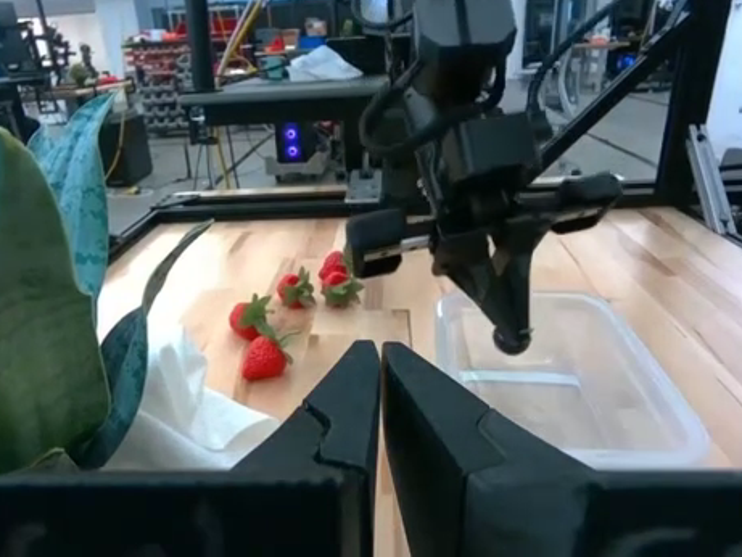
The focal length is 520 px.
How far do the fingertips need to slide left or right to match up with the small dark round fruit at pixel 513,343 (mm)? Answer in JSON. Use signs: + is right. {"right_mm": 111}
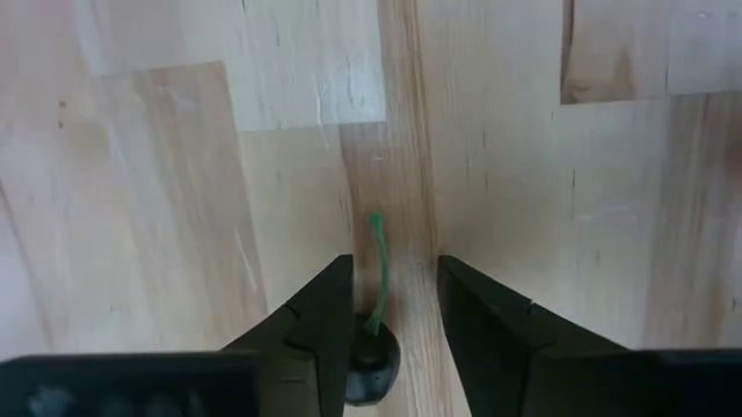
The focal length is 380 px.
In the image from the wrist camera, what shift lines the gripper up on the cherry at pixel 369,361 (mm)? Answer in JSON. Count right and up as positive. {"right_mm": -11, "up_mm": -26}
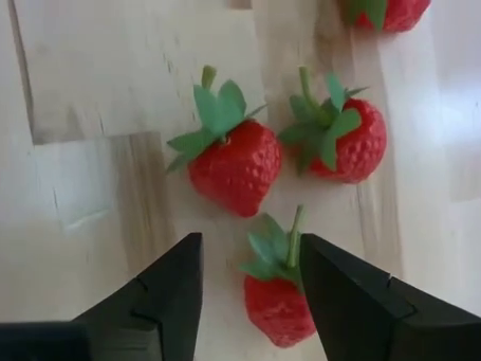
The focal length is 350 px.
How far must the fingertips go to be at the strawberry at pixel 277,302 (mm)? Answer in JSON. {"estimate_mm": 24}
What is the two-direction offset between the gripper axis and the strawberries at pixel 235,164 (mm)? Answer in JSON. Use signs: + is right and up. {"right_mm": -8, "up_mm": 25}
